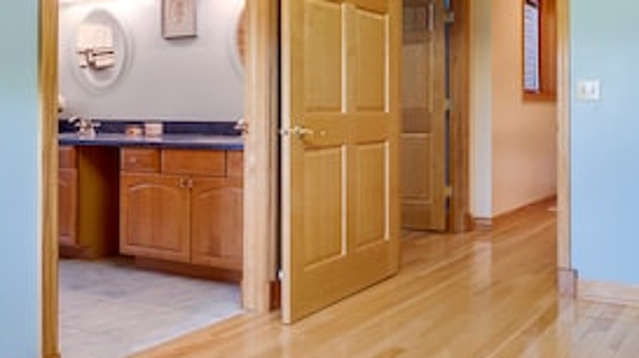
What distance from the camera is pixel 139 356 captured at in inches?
122

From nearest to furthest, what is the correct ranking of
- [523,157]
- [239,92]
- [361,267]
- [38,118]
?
[38,118] → [361,267] → [239,92] → [523,157]

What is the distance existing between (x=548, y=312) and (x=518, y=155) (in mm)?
3002

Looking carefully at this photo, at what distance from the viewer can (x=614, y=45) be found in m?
3.25

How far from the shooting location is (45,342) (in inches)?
106

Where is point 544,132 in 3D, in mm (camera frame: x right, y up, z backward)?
(2378, 480, -6774)

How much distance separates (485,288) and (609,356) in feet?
3.59

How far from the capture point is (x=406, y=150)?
218 inches

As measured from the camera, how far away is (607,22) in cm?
326

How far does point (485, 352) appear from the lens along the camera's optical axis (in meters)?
2.83

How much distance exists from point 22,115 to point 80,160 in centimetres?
234

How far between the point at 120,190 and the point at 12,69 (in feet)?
7.57

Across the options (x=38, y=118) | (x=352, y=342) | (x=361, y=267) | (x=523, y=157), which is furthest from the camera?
(x=523, y=157)

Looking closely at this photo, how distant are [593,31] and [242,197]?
2167 millimetres

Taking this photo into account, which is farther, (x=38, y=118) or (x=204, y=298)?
(x=204, y=298)

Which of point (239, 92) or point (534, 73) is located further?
point (534, 73)

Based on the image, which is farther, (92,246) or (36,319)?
(92,246)

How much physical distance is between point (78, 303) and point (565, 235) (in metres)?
2.59

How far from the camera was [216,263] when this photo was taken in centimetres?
420

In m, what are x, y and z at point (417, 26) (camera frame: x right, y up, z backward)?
(0.82, 1.25, -5.35)

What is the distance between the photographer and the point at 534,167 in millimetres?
6496

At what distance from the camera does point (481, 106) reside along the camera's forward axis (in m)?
5.48

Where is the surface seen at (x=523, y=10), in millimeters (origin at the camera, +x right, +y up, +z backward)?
(1962, 1613, -6084)
